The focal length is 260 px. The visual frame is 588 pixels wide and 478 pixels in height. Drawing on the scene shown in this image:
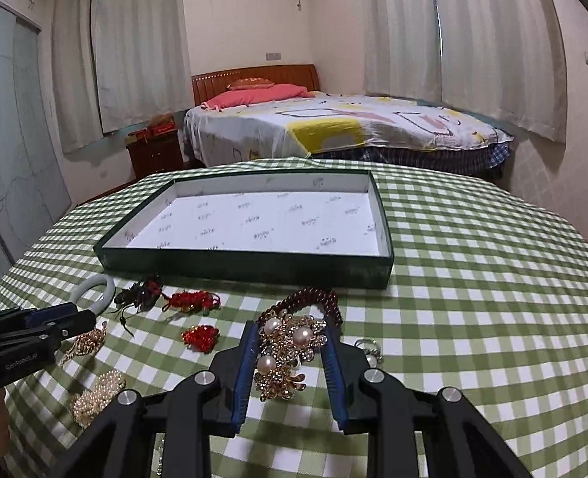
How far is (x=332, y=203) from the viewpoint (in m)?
0.350

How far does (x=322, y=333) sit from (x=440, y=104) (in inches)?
75.96

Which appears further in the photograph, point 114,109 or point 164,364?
point 114,109

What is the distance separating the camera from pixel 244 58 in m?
2.183

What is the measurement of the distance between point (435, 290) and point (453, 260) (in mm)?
57

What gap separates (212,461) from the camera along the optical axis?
4.00 inches

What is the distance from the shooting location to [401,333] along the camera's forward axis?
0.172m

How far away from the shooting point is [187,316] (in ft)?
0.657

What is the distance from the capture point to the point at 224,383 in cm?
7.1

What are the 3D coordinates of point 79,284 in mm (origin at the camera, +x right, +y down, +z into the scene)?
(-273, 50, 246)

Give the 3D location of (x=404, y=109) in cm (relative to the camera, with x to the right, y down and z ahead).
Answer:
(55.3, -66.7, 112.3)

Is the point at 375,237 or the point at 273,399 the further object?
the point at 375,237

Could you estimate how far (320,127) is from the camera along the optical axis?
0.615 meters

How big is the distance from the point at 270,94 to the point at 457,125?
153.6 centimetres

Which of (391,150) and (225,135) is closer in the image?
(391,150)

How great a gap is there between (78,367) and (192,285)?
0.141m

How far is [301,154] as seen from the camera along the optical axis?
603mm

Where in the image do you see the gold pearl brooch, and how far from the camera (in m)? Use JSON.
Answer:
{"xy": [291, 355], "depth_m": 0.109}
